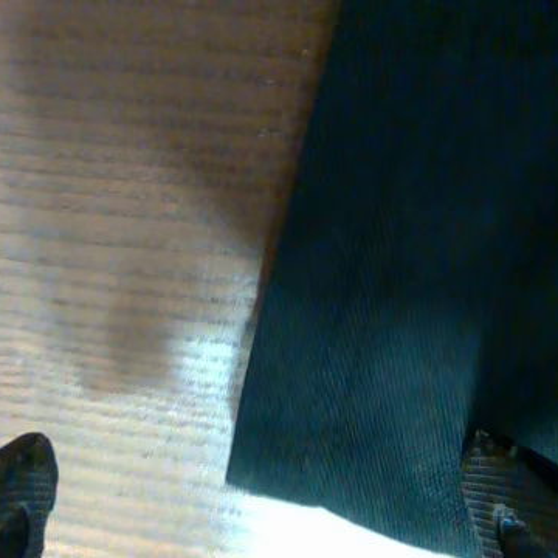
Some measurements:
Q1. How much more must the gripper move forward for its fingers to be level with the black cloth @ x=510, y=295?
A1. 0.8 centimetres

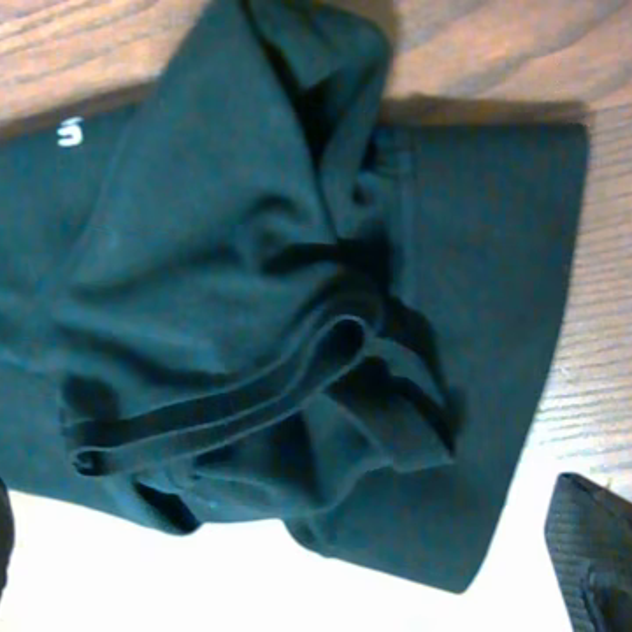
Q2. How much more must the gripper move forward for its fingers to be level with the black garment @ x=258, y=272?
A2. 14.8 centimetres

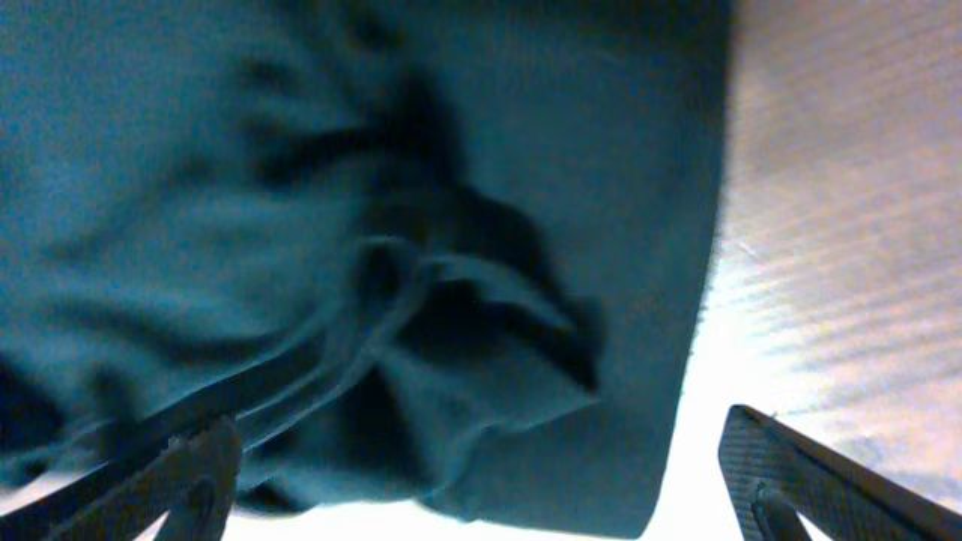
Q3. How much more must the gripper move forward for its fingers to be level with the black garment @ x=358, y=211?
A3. 6.4 centimetres

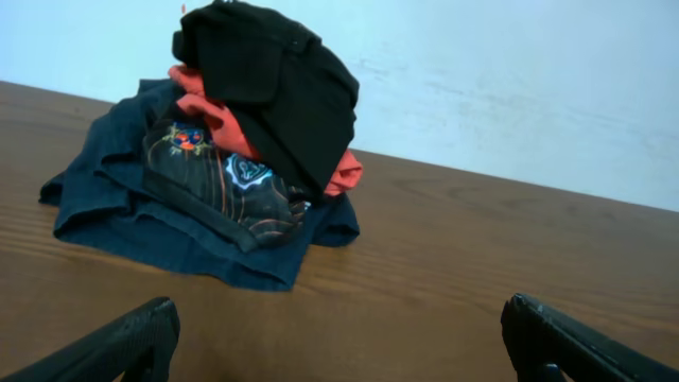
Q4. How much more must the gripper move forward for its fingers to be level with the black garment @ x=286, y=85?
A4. 25.0 centimetres

